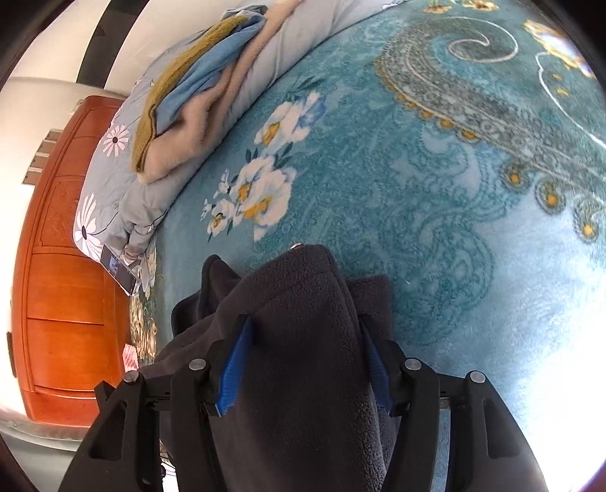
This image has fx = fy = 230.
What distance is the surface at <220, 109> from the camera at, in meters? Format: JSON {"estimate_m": 0.246}
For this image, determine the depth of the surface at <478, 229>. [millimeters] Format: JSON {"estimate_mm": 95}
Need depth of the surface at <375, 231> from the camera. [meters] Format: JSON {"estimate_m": 0.137}
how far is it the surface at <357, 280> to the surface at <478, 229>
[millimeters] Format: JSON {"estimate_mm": 71}
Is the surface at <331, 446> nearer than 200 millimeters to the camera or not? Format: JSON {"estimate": true}
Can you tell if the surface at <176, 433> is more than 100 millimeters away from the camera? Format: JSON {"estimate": false}
